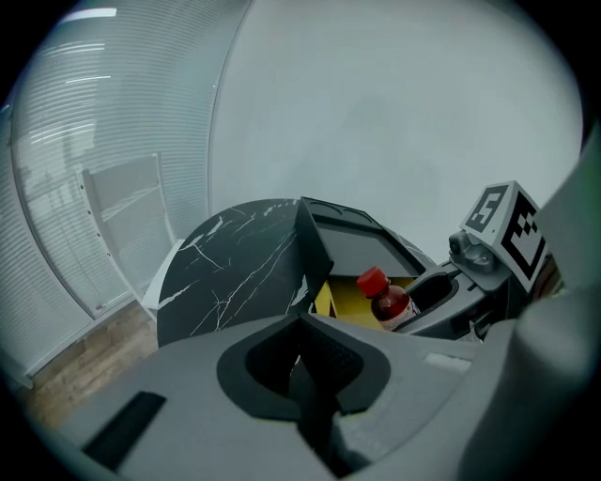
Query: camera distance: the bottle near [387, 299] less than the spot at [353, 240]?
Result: yes
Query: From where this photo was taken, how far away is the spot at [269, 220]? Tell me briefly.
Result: Looks like 0.387 meters.
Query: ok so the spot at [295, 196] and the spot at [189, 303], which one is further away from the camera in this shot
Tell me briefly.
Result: I think the spot at [295, 196].
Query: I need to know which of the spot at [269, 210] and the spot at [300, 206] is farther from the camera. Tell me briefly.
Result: That would be the spot at [269, 210].
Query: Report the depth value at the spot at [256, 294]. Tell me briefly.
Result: Somewhere near 0.187 meters.
